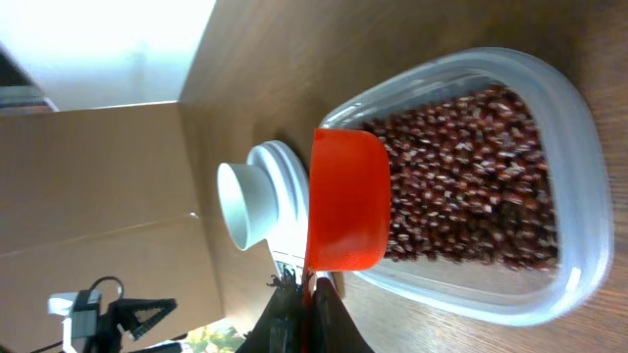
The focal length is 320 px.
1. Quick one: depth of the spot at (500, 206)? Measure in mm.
161 millimeters
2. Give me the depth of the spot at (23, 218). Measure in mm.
933 millimeters
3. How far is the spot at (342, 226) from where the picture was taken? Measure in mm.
116 millimeters
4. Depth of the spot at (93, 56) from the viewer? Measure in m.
0.721 meters
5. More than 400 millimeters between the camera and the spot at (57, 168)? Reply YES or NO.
YES
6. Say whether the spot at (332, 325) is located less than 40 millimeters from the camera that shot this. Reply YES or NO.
NO
